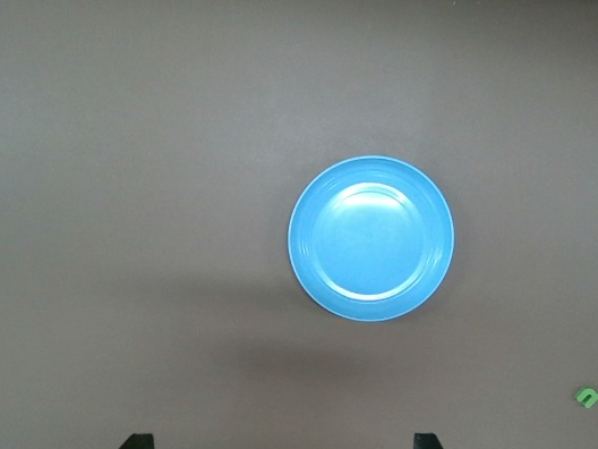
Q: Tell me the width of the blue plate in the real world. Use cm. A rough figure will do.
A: 20
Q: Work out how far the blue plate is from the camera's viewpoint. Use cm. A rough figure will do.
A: 54
